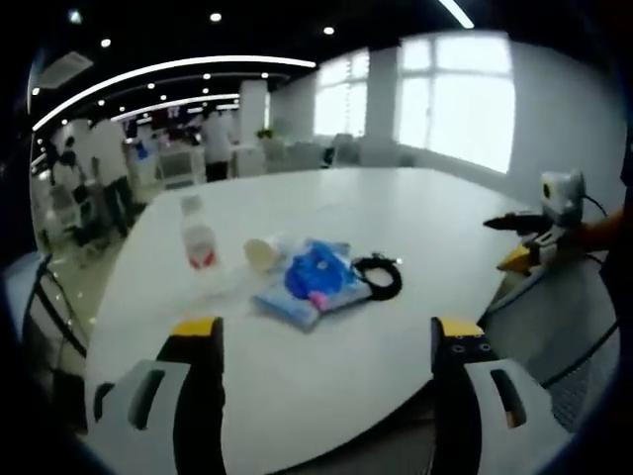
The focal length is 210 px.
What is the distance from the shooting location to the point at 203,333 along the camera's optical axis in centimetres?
8.1

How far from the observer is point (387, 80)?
2557 millimetres

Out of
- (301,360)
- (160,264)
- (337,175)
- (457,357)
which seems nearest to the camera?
(457,357)

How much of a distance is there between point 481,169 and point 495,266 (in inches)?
83.59

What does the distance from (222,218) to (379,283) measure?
19.89 inches

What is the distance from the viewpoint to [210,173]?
2444mm

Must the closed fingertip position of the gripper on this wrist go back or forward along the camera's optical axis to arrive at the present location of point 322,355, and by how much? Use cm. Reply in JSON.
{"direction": "forward", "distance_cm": 11.8}

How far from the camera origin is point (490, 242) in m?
0.548

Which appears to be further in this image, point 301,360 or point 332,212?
point 332,212

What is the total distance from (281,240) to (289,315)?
0.518 feet

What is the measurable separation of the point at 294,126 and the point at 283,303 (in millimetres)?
5680

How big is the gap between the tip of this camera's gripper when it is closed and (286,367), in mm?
161

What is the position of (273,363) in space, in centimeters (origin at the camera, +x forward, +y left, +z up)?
(22.4, 6.7, -16.7)

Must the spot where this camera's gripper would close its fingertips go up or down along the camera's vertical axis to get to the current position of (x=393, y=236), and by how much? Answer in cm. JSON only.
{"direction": "up", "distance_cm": 4.0}

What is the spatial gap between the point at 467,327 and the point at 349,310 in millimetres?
248

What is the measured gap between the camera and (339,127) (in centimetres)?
380.9

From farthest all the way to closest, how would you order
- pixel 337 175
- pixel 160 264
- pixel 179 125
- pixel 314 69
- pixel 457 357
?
pixel 314 69 → pixel 179 125 → pixel 337 175 → pixel 160 264 → pixel 457 357

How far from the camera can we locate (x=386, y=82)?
2.595 m

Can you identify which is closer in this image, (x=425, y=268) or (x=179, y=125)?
(x=425, y=268)

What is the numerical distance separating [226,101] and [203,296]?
666.8 cm

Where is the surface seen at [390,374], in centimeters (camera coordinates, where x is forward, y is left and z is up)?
(21.5, -8.2, -18.2)

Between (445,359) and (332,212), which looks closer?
(445,359)

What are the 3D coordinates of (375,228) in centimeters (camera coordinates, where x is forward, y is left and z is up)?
(59.8, -14.3, 1.2)

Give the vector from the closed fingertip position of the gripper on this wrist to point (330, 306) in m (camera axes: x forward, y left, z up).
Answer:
(0.178, -0.010, -0.060)

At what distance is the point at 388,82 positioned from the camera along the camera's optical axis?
8.387 ft

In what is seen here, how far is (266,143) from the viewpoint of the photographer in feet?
8.307

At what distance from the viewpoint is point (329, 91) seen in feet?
12.363
